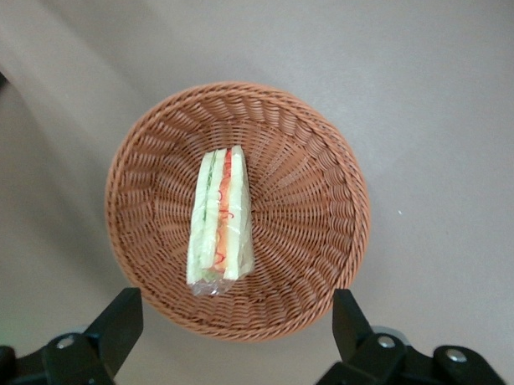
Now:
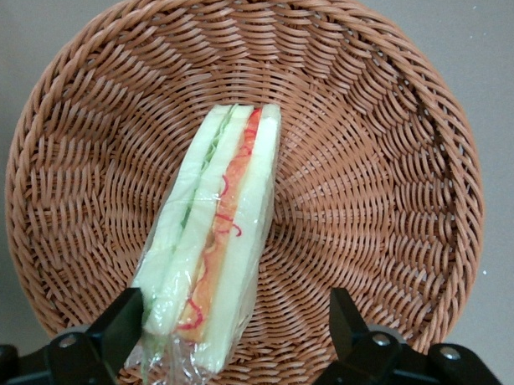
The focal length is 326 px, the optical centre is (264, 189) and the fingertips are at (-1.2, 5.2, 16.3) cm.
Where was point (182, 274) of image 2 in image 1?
[210, 241]
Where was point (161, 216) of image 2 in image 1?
[193, 217]
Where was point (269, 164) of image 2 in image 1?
[241, 178]
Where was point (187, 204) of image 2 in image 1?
[204, 209]
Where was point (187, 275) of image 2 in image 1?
[212, 241]
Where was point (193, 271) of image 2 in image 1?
[215, 238]
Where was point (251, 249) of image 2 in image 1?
[240, 223]
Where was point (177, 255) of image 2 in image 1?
[205, 233]
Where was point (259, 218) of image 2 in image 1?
[241, 206]
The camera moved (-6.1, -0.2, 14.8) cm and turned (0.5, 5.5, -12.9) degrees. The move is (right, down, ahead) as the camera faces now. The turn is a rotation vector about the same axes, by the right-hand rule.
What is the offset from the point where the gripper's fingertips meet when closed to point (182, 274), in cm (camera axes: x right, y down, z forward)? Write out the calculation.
Match in image 1: (210, 241)
Lens distortion: small
With the camera's turn undone = (210, 241) rotated by (-0.5, -5.5, 12.9) degrees = (166, 228)
Disparity in y = 228 - 274 = -46 px
Pixels from centre = 228 - 189 = 39 px
Depth = (focal length · move down - pixels from centre · move ahead) / disparity = (326 · (-0.2) - 39 · 14.8) / (-46) = (-65.2 - 577.2) / (-46) = -642.4 / (-46) = 14.0 cm
Right of the camera = (x - centre x) · depth / focal length = (182 - 264) · 14.0 / 326 = -3.5 cm
Down from the camera = (y - centre y) · depth / focal length = (274 - 189) · 14.0 / 326 = 3.7 cm
From the fingertips = (right, down, depth) - fingertips = (-3.5, 3.7, 14.0) - (-1.2, 5.2, 16.3) = (-2.3, -1.5, -2.3) cm
Between the fingers? no
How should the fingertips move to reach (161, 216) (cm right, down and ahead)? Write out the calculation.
Match in image 1: (193, 217)
Lens distortion: small, but the point shifts too little to triangulate reliably
Depth ≈ 16.4 cm
Right of the camera = (x - centre x) · depth / focal length = (161 - 264) · 16.4 / 326 = -5.2 cm
Down from the camera = (y - centre y) · depth / focal length = (216 - 189) · 16.4 / 326 = 1.4 cm
From the fingertips = (right, down, depth) - fingertips = (-5.2, 1.4, 16.4) - (-1.2, 5.2, 16.3) = (-4.0, -3.8, 0.1) cm
Between the fingers? no
